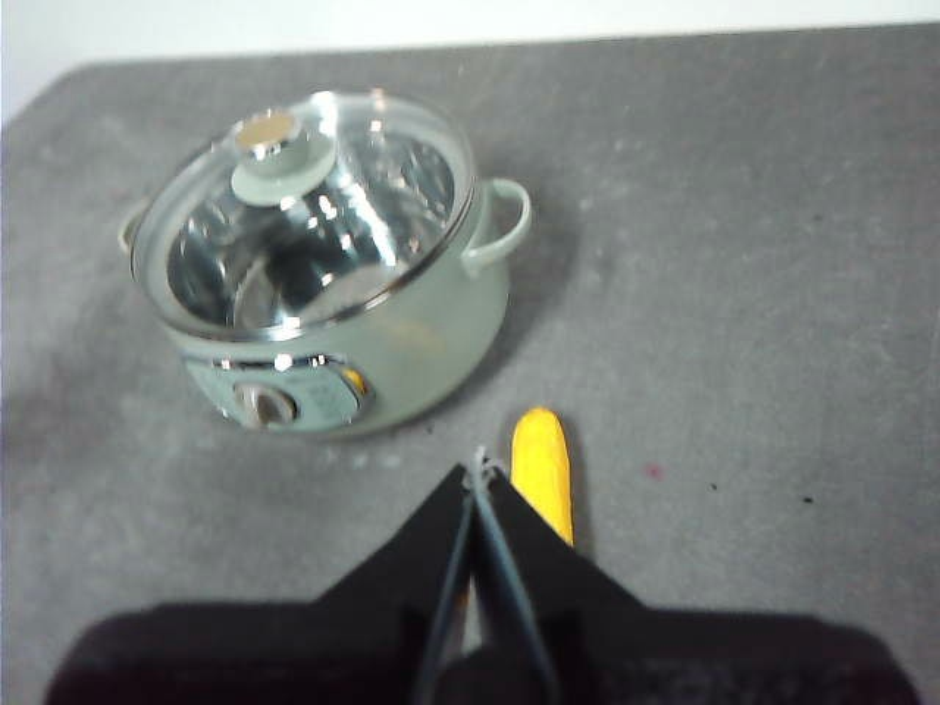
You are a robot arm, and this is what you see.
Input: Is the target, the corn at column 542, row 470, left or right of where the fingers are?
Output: right
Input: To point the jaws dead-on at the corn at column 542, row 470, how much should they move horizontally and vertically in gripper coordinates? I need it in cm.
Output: 3.7 cm right / 14.5 cm down
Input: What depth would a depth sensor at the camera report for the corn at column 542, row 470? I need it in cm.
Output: 40.9 cm
